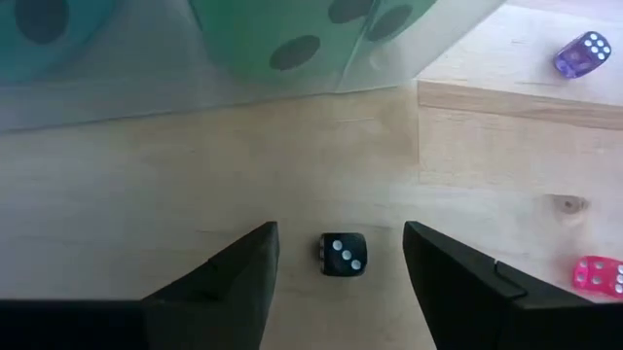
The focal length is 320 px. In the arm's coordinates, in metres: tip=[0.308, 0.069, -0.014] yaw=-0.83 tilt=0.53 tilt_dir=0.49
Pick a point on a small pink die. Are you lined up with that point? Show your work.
Small pink die: pixel (599, 275)
Where the gripper would land: (343, 232)
Gap right in the picture ≈ 0.098 m
Gap up in the picture ≈ -0.016 m
Picture right, in the arm's axes = (cos(yaw), sin(yaw)) = (cos(-0.83), sin(-0.83)) = (0.675, -0.738)
Picture up, in the arm's axes = (-sin(yaw), cos(yaw)) = (0.738, 0.675)
Move = gap right * picture right + gap up * picture up = 0.098 * (0.675, -0.738) + (-0.016) * (0.738, 0.675) = (0.054, -0.083) m
New position = tip + move = (0.308, 0.069) + (0.054, -0.083) = (0.362, -0.014) m
Distance to move = sqrt(0.054^2 + (-0.083)^2) = 0.099 m
Lined up (within 0.02 m)? 0.099 >= 0.02, so no
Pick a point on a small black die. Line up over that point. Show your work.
Small black die: pixel (343, 255)
Where the gripper would land: (343, 232)
Gap right in the picture ≈ -0.001 m
Gap up in the picture ≈ -0.007 m
Picture right, in the arm's axes = (cos(yaw), sin(yaw)) = (cos(-0.83), sin(-0.83)) = (0.675, -0.738)
Picture up, in the arm's axes = (-sin(yaw), cos(yaw)) = (0.738, 0.675)
Move = gap right * picture right + gap up * picture up = -0.001 * (0.675, -0.738) + (-0.007) * (0.738, 0.675) = (-0.006, -0.004) m
New position = tip + move = (0.308, 0.069) + (-0.006, -0.004) = (0.302, 0.065) m
Distance to move = sqrt((-0.006)^2 + (-0.004)^2) = 0.007 m
Lined up before moving (within 0.02 m)? 0.007 < 0.02, so yes
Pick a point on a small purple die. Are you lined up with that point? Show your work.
Small purple die: pixel (583, 52)
Where the gripper would land: (343, 232)
Gap right in the picture ≈ 0.104 m
Gap up in the picture ≈ 0.074 m
Picture right, in the arm's axes = (cos(yaw), sin(yaw)) = (cos(-0.83), sin(-0.83)) = (0.675, -0.738)
Picture up, in the arm's axes = (-sin(yaw), cos(yaw)) = (0.738, 0.675)
Move = gap right * picture right + gap up * picture up = 0.104 * (0.675, -0.738) + 0.074 * (0.738, 0.675) = (0.125, -0.027) m
New position = tip + move = (0.308, 0.069) + (0.125, -0.027) = (0.433, 0.042) m
Distance to move = sqrt(0.125^2 + (-0.027)^2) = 0.128 m
Lined up (within 0.02 m)? 0.128 >= 0.02, so no
